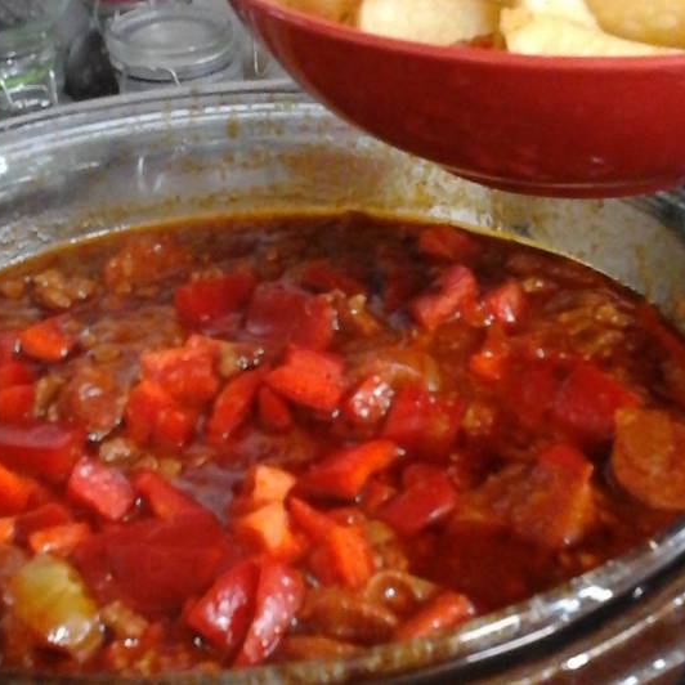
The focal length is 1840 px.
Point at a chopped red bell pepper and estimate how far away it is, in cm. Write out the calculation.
Location: (155, 560)
Opposite edges: (81, 574), (232, 546)
Apparent size = sqrt((232 - 81)^2 + (574 - 546)^2) = 154 px
Physical size: about 3.9 cm
Depth = focal length * physical size / apparent size = 1840 * 3.9 / 154 = 46.6 cm
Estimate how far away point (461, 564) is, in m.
0.468
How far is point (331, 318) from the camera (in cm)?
55.5
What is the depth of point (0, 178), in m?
0.598
